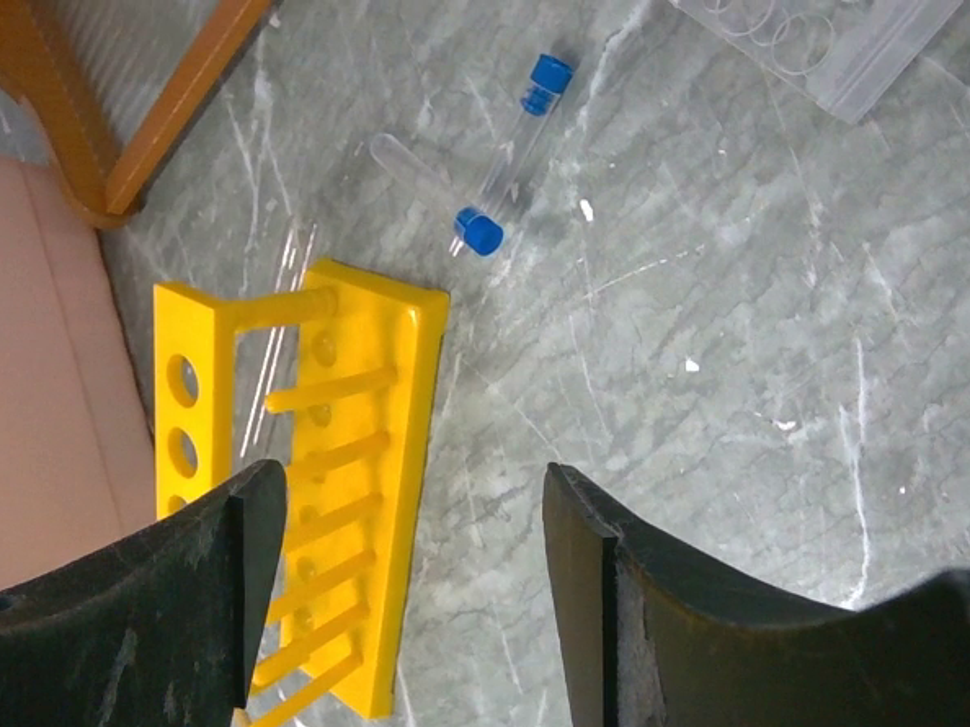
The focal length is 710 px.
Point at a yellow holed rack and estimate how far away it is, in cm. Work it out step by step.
Location: (373, 319)
Edges: (302, 289), (302, 709)
Apparent size = 709 - 289 = 420 px
Actual size ≈ 20.2 cm
Distance from the camera = focal length × actual size / apparent size = 710 × 20.2 / 420 = 34.1 cm
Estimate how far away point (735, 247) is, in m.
0.23
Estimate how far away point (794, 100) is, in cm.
21.1
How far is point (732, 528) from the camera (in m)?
0.25
